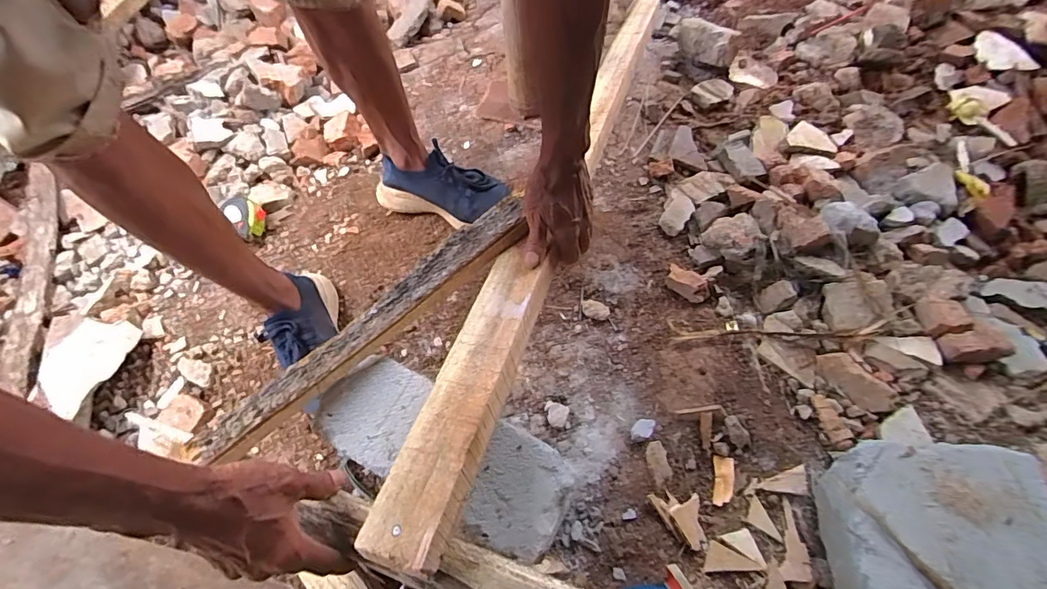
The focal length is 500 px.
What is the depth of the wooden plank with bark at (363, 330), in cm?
51.2
